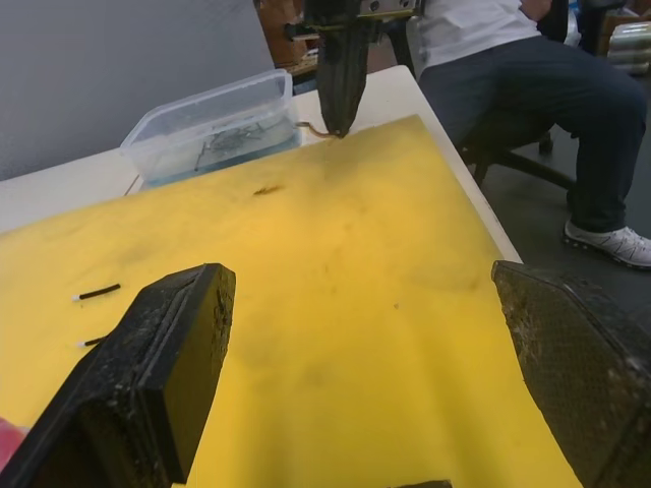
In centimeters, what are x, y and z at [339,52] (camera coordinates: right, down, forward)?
(1.0, -14.0, 29.0)

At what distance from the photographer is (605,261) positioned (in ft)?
3.906

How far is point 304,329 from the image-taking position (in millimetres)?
219

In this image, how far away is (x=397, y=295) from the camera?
0.718 ft

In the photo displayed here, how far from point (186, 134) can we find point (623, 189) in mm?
1158

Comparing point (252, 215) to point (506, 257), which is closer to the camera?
point (506, 257)

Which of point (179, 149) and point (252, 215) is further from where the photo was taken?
point (179, 149)

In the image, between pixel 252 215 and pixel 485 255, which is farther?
pixel 252 215

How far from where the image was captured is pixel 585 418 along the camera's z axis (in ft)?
0.220

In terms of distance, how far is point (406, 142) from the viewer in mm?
353

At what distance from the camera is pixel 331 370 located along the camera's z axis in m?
0.194

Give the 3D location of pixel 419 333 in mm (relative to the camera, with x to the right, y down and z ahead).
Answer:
(46, 43, 195)

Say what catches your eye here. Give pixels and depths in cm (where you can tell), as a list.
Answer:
- seated person [530, 61]: 101.6 cm
- grey floor [549, 212]

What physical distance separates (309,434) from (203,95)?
480 mm

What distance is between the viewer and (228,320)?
9.6 centimetres

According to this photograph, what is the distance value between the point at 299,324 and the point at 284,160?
221mm

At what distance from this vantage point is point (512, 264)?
9.8 centimetres

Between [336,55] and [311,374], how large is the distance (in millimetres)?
225
